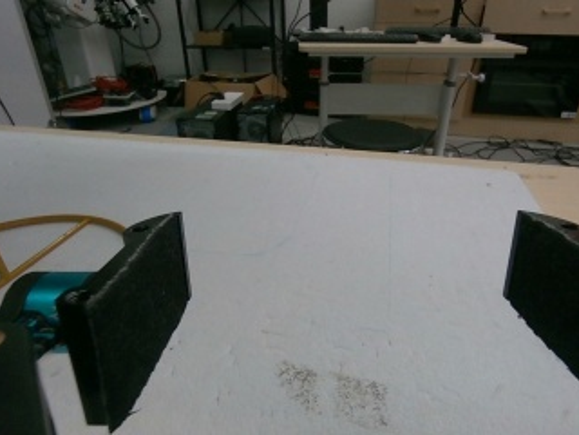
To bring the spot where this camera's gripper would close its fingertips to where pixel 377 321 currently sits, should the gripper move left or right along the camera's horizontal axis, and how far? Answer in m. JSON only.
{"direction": "right", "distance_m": 0.036}

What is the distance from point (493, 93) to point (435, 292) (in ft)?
8.920

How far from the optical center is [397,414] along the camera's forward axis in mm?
170

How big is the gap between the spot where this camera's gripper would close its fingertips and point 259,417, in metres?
0.102

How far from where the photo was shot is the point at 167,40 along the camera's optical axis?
319.0 cm

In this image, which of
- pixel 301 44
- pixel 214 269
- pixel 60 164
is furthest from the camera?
pixel 301 44

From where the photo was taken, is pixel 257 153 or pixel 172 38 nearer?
pixel 257 153

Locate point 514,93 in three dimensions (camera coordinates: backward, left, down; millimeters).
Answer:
(-2461, -1452, -798)

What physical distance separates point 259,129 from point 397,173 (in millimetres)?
1431

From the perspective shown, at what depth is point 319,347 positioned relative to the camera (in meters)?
0.204

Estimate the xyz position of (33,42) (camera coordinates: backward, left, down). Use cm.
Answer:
(-245.1, 156.6, -107.0)

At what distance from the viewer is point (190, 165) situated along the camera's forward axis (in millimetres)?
434

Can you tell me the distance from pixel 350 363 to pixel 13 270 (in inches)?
8.93

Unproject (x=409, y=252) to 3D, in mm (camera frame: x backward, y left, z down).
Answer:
(-279, -87, 25)

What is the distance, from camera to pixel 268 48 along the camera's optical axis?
2.995 meters

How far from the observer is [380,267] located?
264mm

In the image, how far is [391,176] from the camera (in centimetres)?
39.9

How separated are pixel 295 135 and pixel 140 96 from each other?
48.59 inches

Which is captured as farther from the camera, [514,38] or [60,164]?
[514,38]

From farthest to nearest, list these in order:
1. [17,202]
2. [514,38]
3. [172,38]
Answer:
[172,38] > [514,38] > [17,202]

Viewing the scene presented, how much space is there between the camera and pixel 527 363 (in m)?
0.191

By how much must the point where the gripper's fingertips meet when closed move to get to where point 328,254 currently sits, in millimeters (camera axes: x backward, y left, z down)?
(-167, -15, 18)

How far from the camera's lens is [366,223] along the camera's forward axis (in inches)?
12.47

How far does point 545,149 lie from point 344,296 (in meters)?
2.708

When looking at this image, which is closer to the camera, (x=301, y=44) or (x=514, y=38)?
(x=301, y=44)

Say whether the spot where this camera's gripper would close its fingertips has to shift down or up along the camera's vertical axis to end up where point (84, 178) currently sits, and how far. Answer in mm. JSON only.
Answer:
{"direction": "up", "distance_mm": 48}

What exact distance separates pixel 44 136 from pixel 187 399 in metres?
0.488
